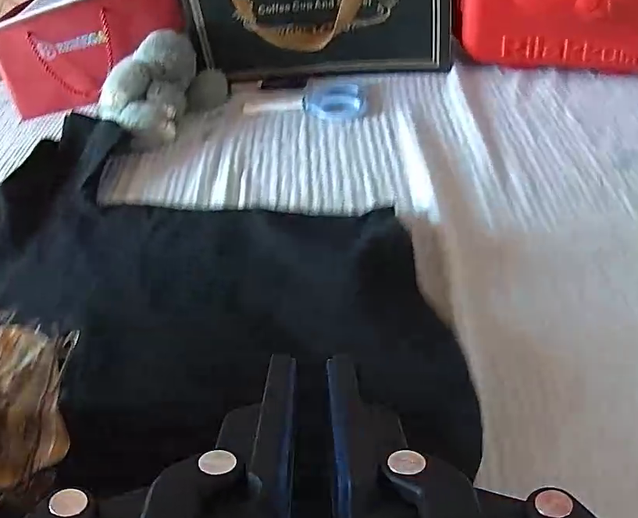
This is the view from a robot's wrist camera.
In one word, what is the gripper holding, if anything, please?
Nothing
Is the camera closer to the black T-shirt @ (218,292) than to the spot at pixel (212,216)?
yep
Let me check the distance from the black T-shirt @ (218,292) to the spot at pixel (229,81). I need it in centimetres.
30.0 centimeters
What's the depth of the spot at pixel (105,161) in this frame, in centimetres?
41.9 centimeters
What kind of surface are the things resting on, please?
A pale, ribbed fabric cover
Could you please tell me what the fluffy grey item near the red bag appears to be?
A plush toy
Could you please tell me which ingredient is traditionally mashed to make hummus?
Chickpeas
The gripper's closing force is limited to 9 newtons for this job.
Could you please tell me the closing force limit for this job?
The closing force is limited to 9 newtons.
